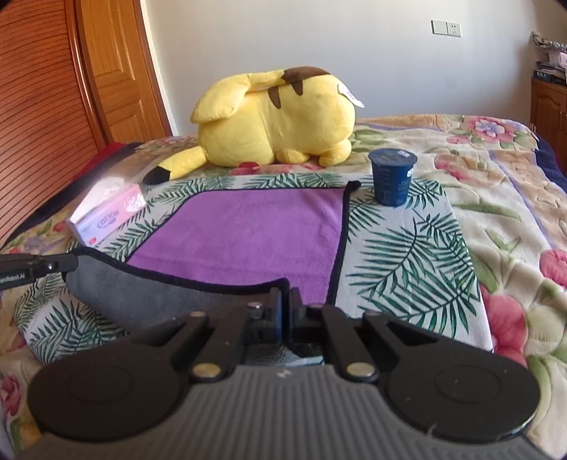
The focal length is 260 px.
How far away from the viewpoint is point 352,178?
1.323 feet

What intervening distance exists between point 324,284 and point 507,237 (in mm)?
276

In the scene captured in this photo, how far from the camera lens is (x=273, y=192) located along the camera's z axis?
15.75 inches

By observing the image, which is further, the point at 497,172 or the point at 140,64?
the point at 140,64

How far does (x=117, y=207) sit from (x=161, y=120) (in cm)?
153.0

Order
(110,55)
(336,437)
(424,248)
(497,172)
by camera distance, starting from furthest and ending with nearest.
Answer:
(110,55)
(497,172)
(424,248)
(336,437)

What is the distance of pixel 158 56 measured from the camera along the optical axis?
1382 mm

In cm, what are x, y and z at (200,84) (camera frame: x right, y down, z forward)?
(-55.8, -98.3, 146.8)

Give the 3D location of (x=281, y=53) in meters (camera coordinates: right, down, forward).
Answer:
(-0.019, -1.009, 1.231)

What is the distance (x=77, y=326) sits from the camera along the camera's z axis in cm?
22.7

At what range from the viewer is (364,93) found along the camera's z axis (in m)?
1.25

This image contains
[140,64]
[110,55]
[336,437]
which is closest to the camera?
[336,437]

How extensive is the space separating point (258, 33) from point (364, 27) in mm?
596

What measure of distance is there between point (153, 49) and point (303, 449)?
6.854 feet

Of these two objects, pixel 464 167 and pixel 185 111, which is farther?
pixel 185 111

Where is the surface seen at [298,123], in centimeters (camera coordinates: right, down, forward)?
(2.7, -21.9, 49.2)

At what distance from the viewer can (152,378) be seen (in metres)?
0.05

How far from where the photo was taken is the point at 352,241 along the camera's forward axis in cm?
28.5

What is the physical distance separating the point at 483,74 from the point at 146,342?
1.65 metres

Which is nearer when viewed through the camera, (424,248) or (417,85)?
(424,248)

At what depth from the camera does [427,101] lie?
114.3cm

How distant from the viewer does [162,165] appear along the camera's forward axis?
1.773 ft

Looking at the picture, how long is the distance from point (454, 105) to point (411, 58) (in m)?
0.35
